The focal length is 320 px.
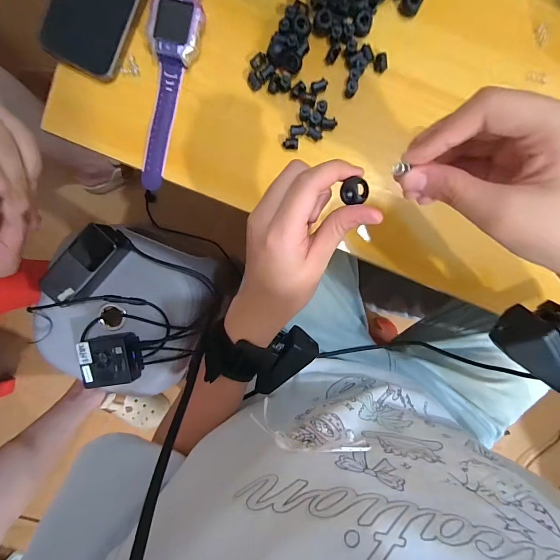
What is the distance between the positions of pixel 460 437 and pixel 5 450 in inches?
27.22

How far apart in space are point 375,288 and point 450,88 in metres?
0.413

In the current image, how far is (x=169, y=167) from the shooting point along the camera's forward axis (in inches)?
12.29

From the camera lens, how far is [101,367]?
0.472 meters

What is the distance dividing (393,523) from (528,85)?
1.202 feet

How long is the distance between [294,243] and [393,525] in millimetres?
156

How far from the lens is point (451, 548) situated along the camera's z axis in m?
0.134

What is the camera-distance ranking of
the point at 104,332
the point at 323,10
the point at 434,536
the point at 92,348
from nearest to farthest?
the point at 434,536
the point at 323,10
the point at 92,348
the point at 104,332

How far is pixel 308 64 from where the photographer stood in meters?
0.309

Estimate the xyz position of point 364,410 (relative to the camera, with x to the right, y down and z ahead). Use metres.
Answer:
(0.068, 0.107, 0.254)

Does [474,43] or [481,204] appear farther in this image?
[474,43]

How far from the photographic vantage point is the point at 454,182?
179 mm

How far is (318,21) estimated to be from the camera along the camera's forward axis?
0.299 m

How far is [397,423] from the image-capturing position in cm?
25.3

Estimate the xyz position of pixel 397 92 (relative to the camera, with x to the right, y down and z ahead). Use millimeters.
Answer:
(106, -168, 315)

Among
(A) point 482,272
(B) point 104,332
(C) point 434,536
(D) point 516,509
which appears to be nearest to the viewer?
(C) point 434,536

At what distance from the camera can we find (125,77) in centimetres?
31.3

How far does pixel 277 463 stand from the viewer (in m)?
0.172

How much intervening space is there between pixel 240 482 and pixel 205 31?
0.364 m

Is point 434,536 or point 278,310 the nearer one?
point 434,536

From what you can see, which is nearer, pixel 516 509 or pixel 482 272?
pixel 516 509

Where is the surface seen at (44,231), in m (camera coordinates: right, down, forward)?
(-0.582, -0.115, 0.792)

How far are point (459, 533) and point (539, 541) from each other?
0.046m
